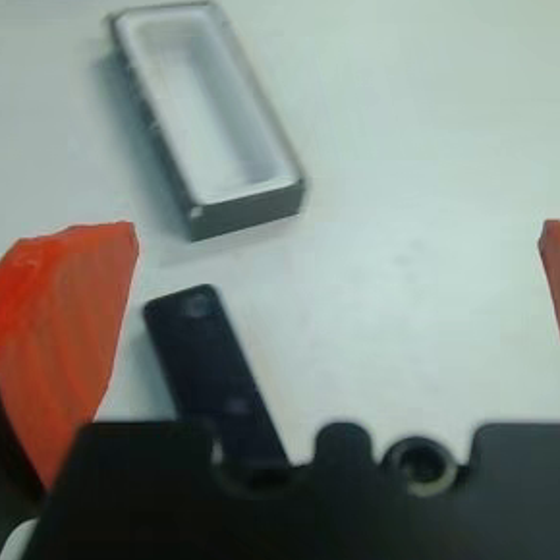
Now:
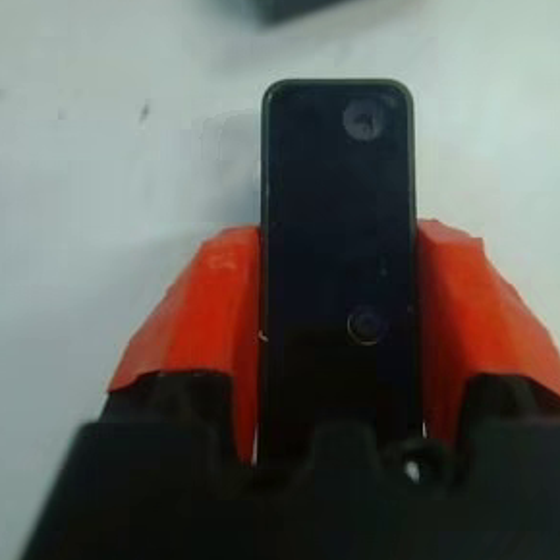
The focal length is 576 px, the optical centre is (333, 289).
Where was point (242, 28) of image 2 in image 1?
[176, 241]
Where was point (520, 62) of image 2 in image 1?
[341, 267]
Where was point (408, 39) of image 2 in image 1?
[275, 252]
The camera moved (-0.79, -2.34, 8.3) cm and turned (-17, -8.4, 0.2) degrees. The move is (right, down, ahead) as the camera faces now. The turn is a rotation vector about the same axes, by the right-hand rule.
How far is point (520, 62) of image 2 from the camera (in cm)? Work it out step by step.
Match in image 1: (341, 267)
Lens distortion: small
Corrected for the turn = (341, 267) rotated by (17, 8.4, -0.2) degrees = (429, 87)
Disparity in x = 429 - 520 = -91 px
Pixels from centre = 429 - 333 = 96 px
Depth = (focal length * move right - pixels from centre * move ahead) / disparity = (576 * (-0.79) - 96 * 8.3) / (-91) = (-455.04 - 796.8) / (-91) = -1251.84 / (-91) = 13.8 cm
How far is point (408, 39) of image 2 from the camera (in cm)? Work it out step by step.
Match in image 1: (275, 252)
Lens distortion: small
Corrected for the turn = (275, 252) rotated by (17, 8.4, -0.2) degrees = (359, 72)
Disparity in x = 359 - 408 = -49 px
Pixels from centre = 359 - 333 = 26 px
Depth = (focal length * move right - pixels from centre * move ahead) / disparity = (576 * (-0.79) - 26 * 8.3) / (-49) = (-455.04 - 215.8) / (-49) = -670.84 / (-49) = 13.7 cm
